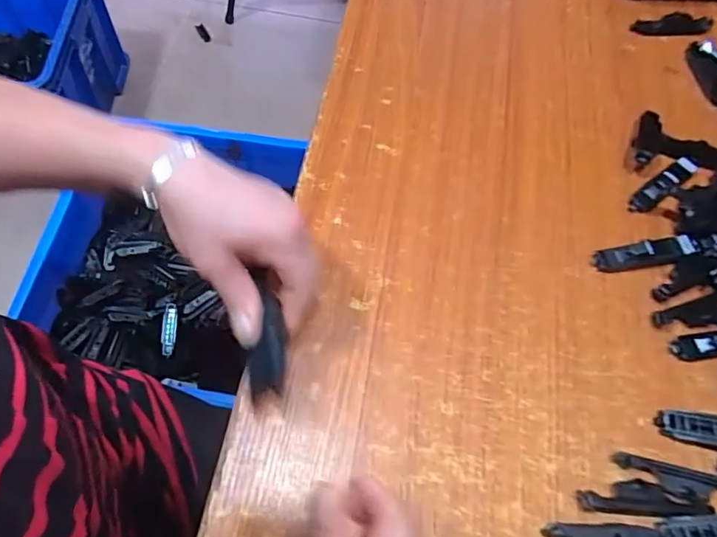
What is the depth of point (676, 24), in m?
0.56
